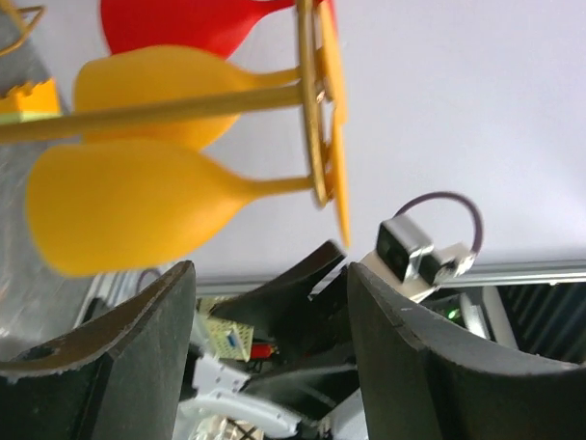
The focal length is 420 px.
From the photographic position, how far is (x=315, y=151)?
18.5 cm

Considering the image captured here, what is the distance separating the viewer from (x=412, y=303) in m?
0.103

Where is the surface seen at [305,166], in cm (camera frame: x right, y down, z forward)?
(1.9, -8.5, 66.7)

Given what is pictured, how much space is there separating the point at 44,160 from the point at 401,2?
43.7cm

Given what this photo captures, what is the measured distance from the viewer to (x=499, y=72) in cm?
55.0

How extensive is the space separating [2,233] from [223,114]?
0.351 metres

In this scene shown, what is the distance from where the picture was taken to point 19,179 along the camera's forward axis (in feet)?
1.446

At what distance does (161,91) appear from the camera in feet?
0.832

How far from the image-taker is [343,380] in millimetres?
314

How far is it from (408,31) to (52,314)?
54.6 centimetres

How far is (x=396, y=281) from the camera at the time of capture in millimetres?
343

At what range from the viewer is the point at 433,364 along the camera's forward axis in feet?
0.227

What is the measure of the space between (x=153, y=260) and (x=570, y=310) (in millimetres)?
3461

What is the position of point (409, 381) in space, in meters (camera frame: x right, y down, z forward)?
(0.022, 0.031, 0.081)

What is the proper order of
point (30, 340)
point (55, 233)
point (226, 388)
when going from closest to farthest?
point (55, 233)
point (30, 340)
point (226, 388)

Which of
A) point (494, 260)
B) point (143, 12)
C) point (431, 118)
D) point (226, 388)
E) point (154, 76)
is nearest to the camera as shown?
point (154, 76)

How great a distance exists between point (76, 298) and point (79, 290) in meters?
0.011

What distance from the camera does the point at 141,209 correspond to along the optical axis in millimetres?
212

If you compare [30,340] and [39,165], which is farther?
[30,340]

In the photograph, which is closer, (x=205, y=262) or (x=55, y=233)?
(x=55, y=233)

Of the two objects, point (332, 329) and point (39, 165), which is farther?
point (332, 329)

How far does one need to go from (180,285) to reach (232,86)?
0.176 m

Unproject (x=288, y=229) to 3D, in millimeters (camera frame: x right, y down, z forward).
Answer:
(-9, 17, 780)
